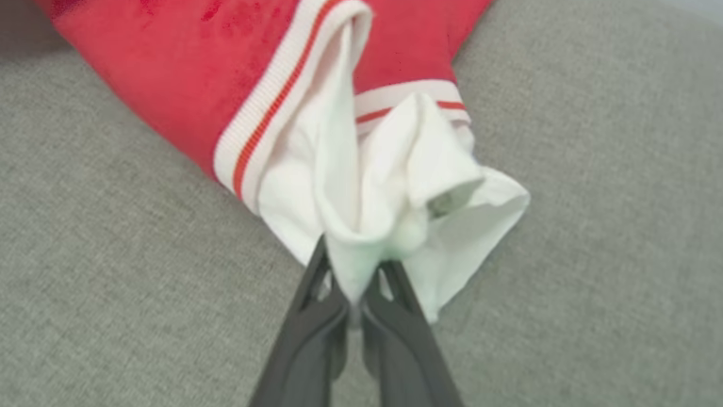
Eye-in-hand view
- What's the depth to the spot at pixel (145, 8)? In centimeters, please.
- Approximately 16.5 centimeters.
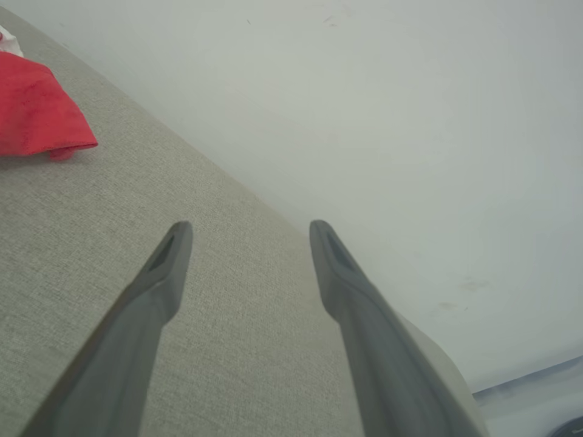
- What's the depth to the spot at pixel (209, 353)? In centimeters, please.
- Approximately 22.8 centimeters.
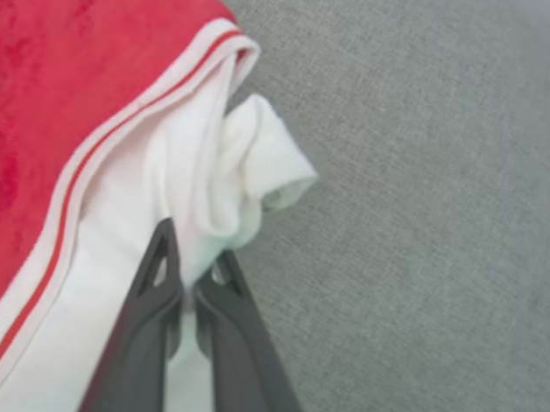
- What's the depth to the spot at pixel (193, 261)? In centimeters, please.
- Approximately 8.6 centimeters.
